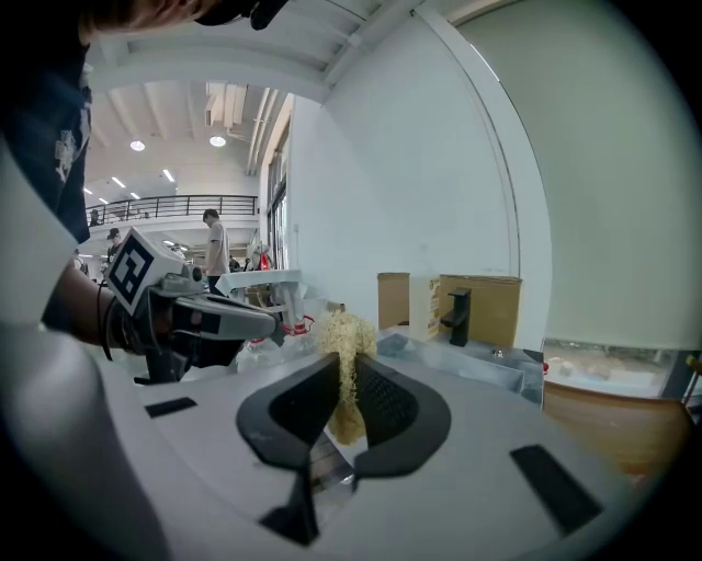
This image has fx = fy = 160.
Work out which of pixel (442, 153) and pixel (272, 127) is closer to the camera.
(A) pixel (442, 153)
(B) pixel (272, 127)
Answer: (A) pixel (442, 153)
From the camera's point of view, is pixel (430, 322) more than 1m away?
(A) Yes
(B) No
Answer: (B) No
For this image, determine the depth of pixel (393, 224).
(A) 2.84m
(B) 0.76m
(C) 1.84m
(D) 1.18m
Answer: (B) 0.76m
